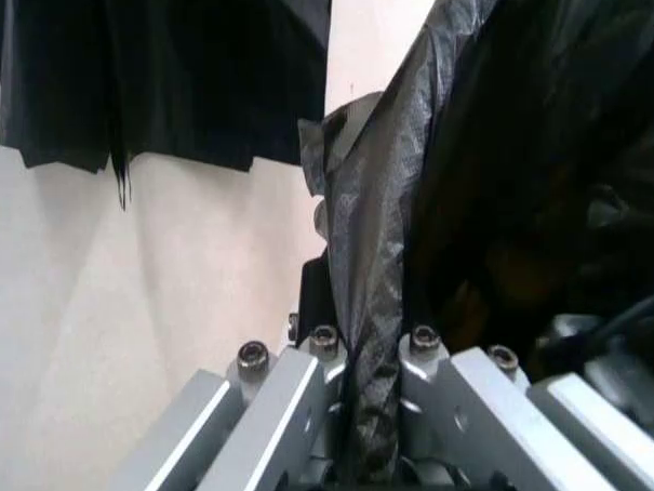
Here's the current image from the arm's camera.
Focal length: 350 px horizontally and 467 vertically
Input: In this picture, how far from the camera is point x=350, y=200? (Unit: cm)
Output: 10.3 centimetres
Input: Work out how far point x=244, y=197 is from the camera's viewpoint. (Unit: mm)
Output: 419 millimetres
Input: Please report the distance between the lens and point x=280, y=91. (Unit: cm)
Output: 32.8 centimetres
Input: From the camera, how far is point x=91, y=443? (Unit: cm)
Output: 39.6 centimetres
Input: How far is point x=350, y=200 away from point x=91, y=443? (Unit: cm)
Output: 44.5 centimetres
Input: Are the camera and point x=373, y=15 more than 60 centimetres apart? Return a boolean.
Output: false
